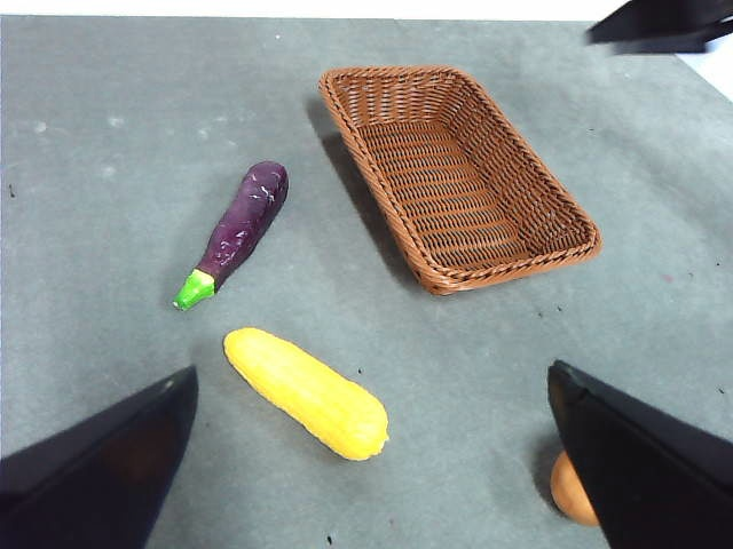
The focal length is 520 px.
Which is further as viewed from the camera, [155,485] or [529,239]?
[529,239]

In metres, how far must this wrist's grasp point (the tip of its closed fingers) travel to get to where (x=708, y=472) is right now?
0.074

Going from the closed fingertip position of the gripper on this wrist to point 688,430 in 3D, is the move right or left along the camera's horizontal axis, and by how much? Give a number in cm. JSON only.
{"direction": "right", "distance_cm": 5.6}

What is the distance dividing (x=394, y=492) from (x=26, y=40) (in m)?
0.598

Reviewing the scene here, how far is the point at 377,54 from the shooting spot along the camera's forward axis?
718 millimetres

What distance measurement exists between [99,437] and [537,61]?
0.868m

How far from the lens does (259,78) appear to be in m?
0.620

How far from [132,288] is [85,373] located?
0.076 metres

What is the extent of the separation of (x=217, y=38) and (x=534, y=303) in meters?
0.497

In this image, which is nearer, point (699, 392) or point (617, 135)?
point (699, 392)

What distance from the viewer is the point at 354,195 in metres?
0.538

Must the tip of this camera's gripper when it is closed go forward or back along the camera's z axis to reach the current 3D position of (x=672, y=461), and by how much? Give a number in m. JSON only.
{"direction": "back", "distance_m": 0.046}

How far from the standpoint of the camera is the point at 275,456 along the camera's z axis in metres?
0.356

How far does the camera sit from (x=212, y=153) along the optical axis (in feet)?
1.718

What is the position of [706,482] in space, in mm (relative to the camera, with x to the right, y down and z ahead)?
(51, 32, 80)

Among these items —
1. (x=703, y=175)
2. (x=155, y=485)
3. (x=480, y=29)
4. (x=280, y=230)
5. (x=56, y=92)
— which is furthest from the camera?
(x=480, y=29)

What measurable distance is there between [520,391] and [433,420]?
0.086 metres

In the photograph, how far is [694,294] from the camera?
1.859ft

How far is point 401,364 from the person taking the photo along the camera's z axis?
0.426 metres

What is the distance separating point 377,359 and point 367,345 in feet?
0.048

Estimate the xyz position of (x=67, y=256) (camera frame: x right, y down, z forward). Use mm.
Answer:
(-244, -15, 414)

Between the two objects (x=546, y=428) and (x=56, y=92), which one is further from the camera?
(x=56, y=92)

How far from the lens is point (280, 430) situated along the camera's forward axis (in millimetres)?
368

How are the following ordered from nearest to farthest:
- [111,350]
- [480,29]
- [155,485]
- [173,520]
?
[155,485], [173,520], [111,350], [480,29]

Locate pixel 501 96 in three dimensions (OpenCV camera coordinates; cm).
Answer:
(17.5, -25.0, 72.8)

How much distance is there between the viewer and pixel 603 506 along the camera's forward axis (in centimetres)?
10.9

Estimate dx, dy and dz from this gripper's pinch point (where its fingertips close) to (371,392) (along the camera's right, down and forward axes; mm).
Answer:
(-3, 64, 270)
